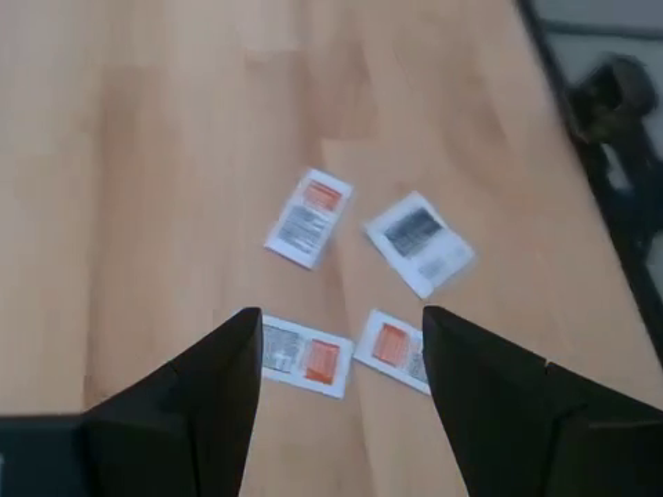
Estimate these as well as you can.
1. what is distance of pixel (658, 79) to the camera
It's 0.399 m away.
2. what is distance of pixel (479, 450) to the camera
It's 0.080 m away.
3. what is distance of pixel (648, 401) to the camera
It's 0.274 m away.
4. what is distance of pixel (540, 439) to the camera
It's 0.063 m away.
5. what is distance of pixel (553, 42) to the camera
It's 0.391 m away.
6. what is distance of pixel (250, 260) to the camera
It's 0.255 m away.
